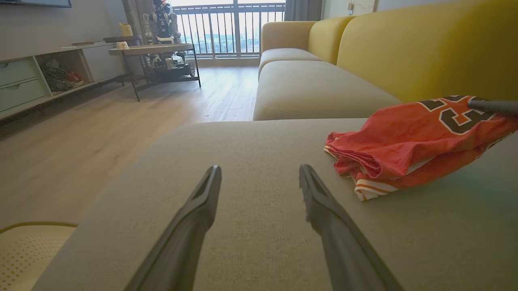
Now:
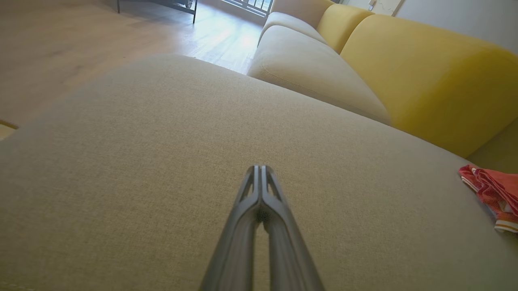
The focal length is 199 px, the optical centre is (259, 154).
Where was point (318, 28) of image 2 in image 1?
[309, 48]
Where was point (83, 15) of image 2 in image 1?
[113, 113]
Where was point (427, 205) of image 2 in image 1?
[466, 193]
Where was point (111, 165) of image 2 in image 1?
[143, 244]
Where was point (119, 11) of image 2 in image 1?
[138, 100]
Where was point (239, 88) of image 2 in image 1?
[241, 137]
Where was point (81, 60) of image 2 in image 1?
[118, 150]
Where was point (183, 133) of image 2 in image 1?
hidden
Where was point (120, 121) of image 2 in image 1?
[146, 202]
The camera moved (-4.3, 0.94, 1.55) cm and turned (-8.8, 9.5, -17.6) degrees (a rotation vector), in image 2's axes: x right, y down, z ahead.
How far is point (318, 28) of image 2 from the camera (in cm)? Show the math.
In image 1: (309, 48)
Lens distortion: small
Corrected for the turn = (309, 48) rotated by (8.8, -9.5, 17.6) degrees = (314, 28)
Parallax in x = 314 - 318 = -4 px, too small to triangulate
Estimated depth ≈ 233.8 cm
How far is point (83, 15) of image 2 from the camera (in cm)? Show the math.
In image 1: (113, 113)
Lens distortion: too large to triangulate
Estimated depth ≈ 130.0 cm
